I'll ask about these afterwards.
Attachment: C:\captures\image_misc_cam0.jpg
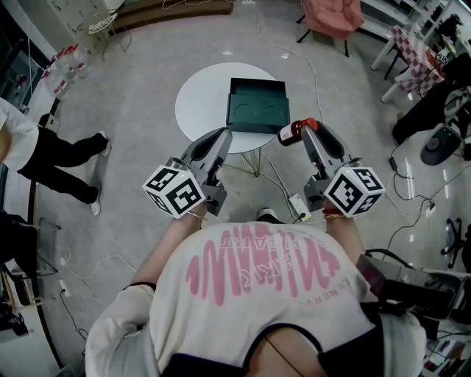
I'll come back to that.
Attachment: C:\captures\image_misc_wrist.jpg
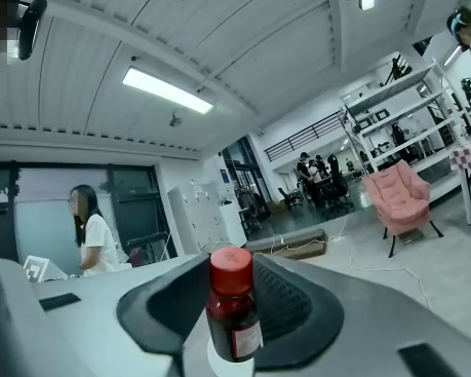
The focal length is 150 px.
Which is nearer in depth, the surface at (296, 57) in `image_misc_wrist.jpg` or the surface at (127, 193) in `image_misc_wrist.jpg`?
the surface at (296, 57) in `image_misc_wrist.jpg`
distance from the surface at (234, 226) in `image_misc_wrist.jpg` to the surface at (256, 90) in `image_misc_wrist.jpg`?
about 2.96 metres
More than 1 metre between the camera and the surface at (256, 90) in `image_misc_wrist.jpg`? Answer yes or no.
yes
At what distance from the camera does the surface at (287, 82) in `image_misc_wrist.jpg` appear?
about 2.56 metres
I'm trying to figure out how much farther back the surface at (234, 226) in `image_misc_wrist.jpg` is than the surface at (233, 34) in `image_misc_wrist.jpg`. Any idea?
about 2.28 metres
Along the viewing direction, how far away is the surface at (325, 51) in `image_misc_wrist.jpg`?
about 1.90 metres
